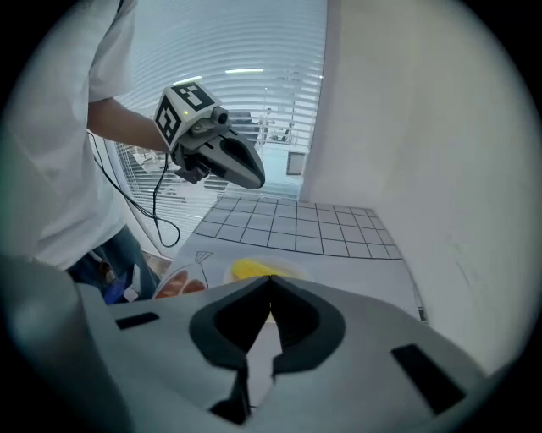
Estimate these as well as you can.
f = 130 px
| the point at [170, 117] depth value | 115 mm |
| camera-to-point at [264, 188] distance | 513 mm |
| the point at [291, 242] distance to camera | 312 mm |
